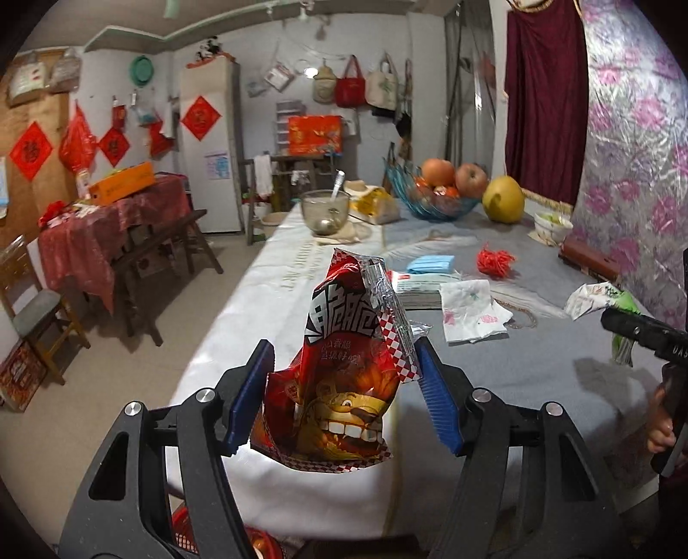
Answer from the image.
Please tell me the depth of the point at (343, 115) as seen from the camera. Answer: 2102 millimeters
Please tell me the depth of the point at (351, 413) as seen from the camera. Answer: 101 millimeters
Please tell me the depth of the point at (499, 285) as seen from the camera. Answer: 377 millimeters
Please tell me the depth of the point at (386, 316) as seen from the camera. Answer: 106 millimeters
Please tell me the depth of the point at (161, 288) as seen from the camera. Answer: 1650 millimeters
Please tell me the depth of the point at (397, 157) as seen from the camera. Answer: 2335 millimeters
